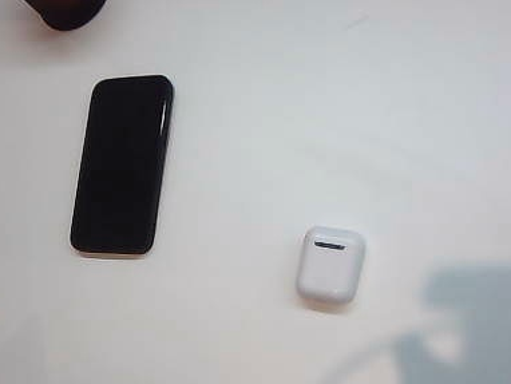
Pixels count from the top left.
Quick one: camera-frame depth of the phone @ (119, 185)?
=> 53.4 cm
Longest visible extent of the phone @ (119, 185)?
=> 16.4 cm
